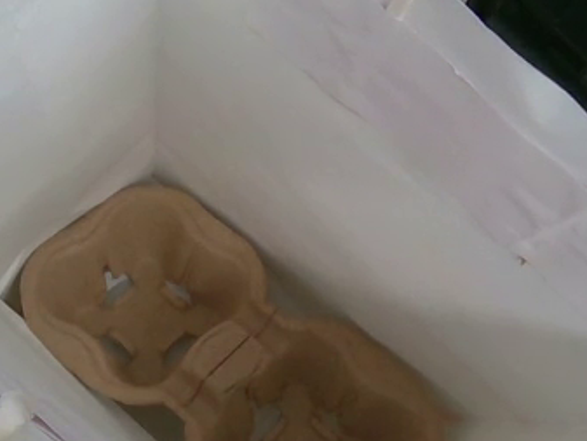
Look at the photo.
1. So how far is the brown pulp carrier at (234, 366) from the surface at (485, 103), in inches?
7.7 in
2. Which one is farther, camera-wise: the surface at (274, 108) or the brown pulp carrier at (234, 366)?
the brown pulp carrier at (234, 366)
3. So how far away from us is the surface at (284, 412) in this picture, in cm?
34.6 cm
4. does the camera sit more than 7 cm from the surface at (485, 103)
yes
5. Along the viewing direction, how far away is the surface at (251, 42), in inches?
8.1 in
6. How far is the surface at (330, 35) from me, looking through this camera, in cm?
18.1 cm
